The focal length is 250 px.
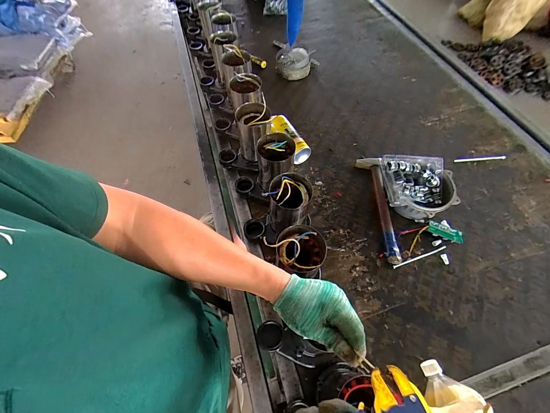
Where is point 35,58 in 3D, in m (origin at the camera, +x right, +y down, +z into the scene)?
(-1.702, -1.047, 1.754)

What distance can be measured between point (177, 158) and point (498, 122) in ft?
5.520

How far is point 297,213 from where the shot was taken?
0.511 metres

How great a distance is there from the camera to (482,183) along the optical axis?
2.374 feet

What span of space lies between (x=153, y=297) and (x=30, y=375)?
0.135 m

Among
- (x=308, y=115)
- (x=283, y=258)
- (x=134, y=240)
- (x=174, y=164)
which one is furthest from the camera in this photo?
(x=174, y=164)

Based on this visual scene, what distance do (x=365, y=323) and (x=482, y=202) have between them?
0.493 m

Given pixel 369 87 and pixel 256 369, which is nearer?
pixel 256 369

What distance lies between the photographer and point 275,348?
0.482 meters

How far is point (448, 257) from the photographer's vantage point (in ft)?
1.989

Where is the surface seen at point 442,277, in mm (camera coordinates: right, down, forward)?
(398, 170, 588)

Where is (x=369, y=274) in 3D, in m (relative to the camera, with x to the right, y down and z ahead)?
(0.228, 0.164, 0.595)

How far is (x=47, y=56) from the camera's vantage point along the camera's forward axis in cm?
175.3

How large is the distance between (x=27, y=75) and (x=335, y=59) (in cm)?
215.6

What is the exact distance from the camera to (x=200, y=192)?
1674mm

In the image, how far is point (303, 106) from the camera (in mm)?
880

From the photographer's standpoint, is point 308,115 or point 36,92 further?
point 36,92

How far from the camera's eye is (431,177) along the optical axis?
2.074ft

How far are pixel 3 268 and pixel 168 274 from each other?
189 millimetres

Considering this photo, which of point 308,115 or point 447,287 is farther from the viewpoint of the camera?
point 308,115

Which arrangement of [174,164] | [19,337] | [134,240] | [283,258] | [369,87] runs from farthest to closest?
1. [174,164]
2. [369,87]
3. [283,258]
4. [134,240]
5. [19,337]

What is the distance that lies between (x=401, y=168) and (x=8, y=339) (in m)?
0.707

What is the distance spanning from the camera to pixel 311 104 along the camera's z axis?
0.892 metres
